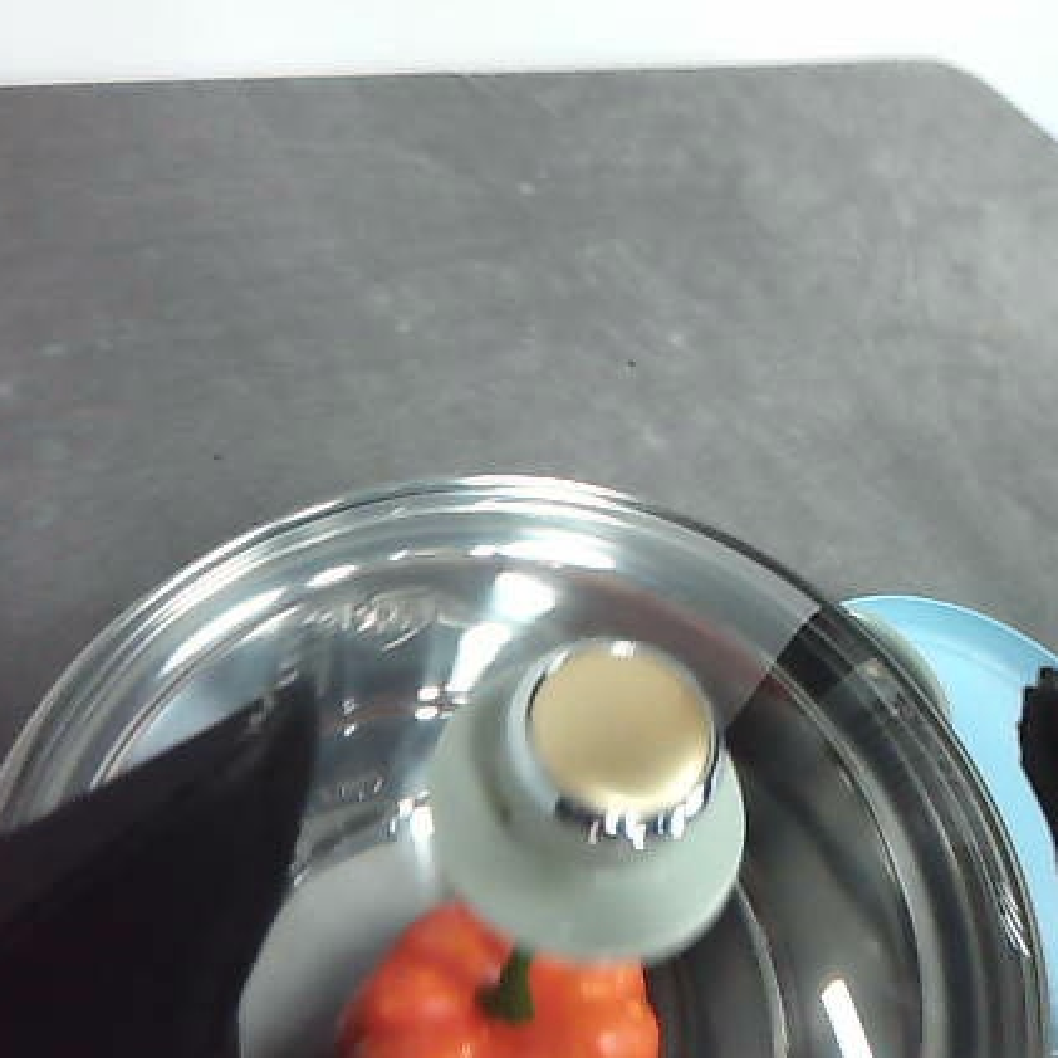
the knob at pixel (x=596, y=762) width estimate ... 6 centimetres
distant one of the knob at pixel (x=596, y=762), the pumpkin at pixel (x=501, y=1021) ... The pumpkin
